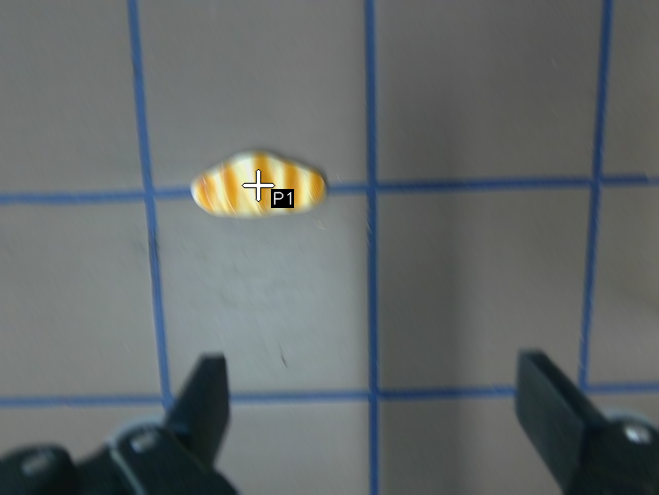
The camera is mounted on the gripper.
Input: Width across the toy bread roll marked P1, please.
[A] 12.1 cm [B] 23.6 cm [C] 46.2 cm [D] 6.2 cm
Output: D
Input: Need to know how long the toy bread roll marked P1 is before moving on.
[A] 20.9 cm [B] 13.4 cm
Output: B
